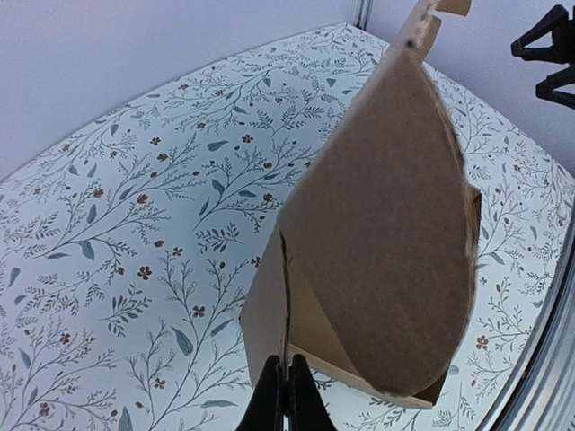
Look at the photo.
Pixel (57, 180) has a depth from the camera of 38 cm.
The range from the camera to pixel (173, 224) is 35 cm.
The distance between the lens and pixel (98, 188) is 38 cm.
